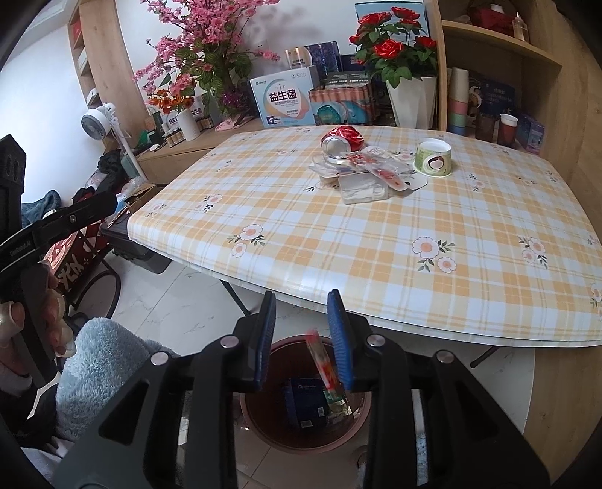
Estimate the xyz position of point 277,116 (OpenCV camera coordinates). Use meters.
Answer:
(-0.100, -0.512, 0.856)

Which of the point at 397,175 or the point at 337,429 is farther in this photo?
the point at 337,429

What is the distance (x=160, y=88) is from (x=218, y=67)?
1.469ft

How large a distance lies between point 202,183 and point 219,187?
8.1 cm

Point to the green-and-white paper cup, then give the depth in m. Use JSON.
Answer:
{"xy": [434, 157], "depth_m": 0.365}

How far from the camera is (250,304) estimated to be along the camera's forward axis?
0.850 m

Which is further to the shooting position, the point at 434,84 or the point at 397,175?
the point at 434,84

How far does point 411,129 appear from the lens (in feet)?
1.897

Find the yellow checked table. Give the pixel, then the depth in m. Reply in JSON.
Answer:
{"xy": [339, 241], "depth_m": 0.321}

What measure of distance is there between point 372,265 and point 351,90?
1.923ft

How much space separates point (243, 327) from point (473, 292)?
0.262m

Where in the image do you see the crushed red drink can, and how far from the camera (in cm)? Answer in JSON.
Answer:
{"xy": [341, 141], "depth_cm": 46.0}

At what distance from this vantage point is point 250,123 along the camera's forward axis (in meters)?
1.054

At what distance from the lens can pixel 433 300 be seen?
228mm

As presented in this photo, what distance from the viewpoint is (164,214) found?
0.497 m

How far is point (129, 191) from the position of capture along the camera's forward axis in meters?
1.065

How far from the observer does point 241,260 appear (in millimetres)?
339

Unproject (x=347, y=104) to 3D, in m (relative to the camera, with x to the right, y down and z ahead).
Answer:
(0.146, -0.432, 0.633)

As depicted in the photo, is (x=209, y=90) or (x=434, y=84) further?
(x=209, y=90)

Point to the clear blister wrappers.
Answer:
(363, 175)

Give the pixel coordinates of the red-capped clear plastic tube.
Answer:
[322, 363]

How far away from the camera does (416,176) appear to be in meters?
0.397

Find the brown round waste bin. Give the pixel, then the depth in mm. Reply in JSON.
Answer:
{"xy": [260, 425], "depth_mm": 346}
